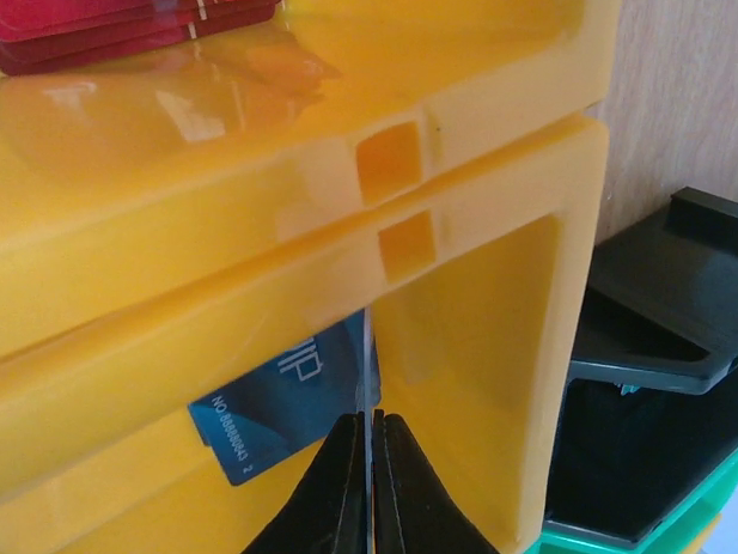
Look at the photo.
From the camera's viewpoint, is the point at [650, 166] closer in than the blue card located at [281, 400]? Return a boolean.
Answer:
false
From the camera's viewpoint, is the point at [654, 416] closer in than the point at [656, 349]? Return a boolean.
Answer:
false
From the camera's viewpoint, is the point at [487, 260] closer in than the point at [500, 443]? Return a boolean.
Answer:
true
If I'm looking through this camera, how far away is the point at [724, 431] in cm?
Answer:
Its depth is about 25.0 cm.
